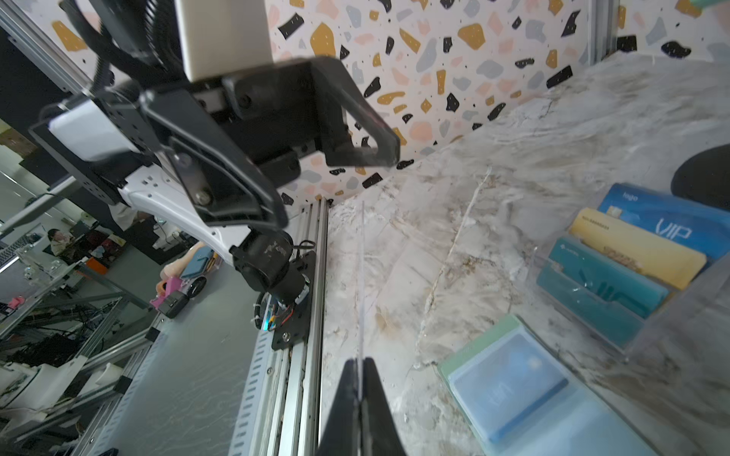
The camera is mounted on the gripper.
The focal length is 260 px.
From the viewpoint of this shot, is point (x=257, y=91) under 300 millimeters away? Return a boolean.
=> True
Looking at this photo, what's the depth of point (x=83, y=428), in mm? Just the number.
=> 627
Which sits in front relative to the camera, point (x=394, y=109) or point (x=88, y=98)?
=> point (x=88, y=98)
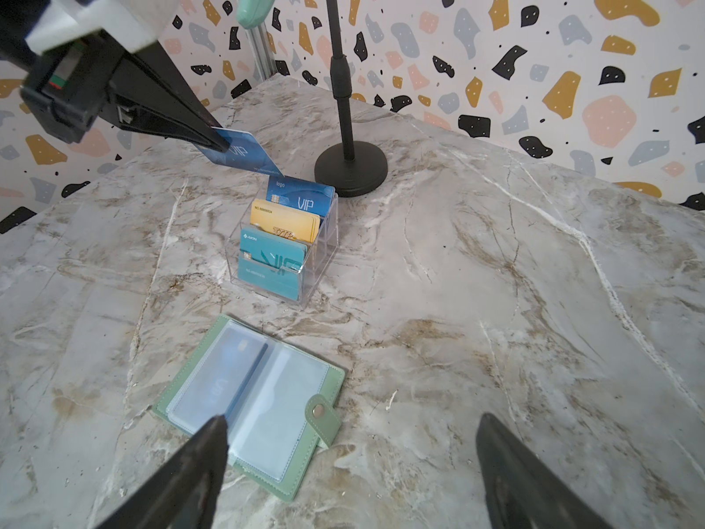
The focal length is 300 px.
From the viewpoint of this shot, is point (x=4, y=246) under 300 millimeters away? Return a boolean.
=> False
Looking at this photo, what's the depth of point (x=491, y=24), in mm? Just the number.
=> 397
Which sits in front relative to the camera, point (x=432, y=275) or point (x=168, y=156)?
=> point (x=432, y=275)
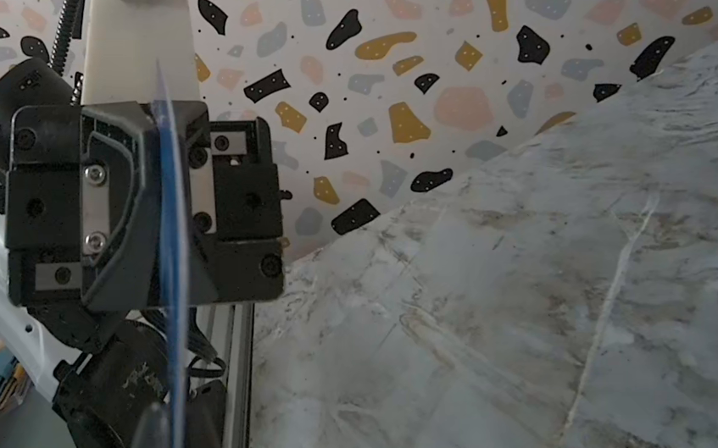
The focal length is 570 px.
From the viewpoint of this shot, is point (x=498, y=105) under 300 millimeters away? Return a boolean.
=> False
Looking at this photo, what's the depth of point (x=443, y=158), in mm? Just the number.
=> 737
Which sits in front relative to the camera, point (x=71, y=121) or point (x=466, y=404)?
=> point (x=71, y=121)
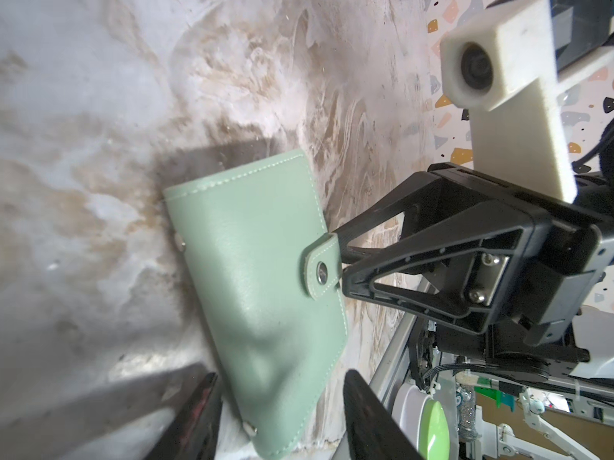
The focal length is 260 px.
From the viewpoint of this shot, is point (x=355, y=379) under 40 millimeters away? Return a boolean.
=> False
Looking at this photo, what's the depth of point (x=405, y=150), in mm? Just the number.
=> 361
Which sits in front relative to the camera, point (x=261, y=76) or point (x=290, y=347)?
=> point (x=290, y=347)
